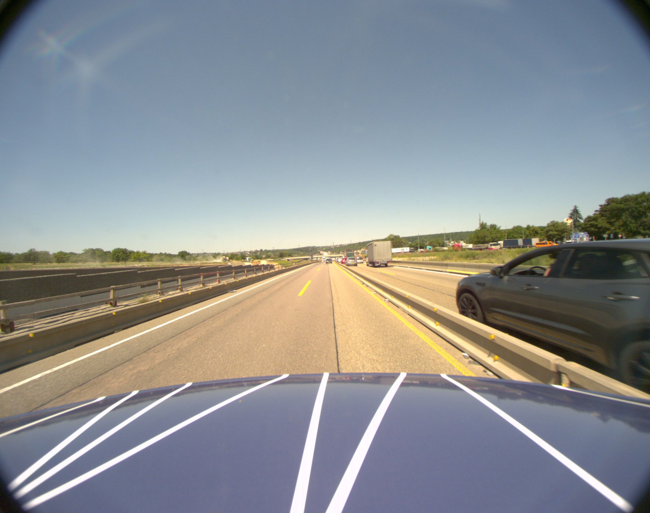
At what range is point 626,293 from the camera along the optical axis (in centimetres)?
281

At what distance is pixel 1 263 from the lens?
68.0m

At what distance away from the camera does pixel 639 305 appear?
8.06 ft

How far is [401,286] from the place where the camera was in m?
11.9

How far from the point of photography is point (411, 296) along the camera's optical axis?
888cm

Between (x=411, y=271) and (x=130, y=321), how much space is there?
1977 cm

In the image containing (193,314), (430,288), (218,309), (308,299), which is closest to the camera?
(193,314)

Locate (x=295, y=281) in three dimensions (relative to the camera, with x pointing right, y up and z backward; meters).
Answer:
(-2.20, -1.57, -16.22)

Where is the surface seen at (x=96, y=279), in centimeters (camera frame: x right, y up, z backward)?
(-3487, -308, -3467)

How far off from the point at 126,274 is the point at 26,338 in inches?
1600

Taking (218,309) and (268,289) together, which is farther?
(268,289)

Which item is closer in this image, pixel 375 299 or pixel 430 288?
pixel 375 299

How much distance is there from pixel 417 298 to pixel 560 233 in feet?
344

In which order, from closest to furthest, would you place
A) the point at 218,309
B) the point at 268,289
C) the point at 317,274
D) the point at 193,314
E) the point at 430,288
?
the point at 193,314 < the point at 218,309 < the point at 430,288 < the point at 268,289 < the point at 317,274

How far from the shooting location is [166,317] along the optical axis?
7.15 meters

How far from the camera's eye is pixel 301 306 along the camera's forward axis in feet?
25.3

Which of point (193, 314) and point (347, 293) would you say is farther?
point (347, 293)

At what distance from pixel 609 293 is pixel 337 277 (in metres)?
15.1

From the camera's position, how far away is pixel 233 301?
9.57 m

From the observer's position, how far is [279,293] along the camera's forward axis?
10828mm

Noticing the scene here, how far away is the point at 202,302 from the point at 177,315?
1802 millimetres

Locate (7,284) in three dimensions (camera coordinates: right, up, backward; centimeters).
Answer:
(-3516, -286, -2515)

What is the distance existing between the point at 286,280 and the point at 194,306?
27.9 ft
